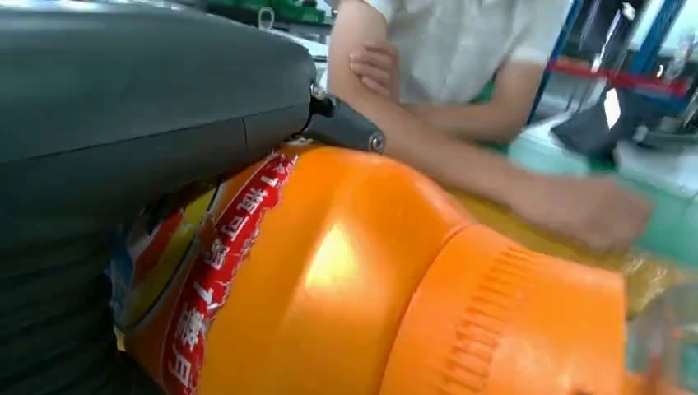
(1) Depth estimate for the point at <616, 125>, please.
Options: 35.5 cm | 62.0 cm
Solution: 62.0 cm
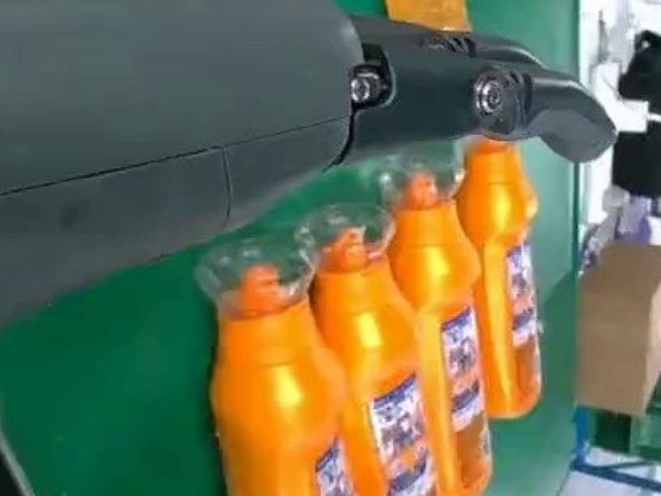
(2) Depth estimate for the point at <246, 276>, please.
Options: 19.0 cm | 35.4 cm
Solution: 35.4 cm
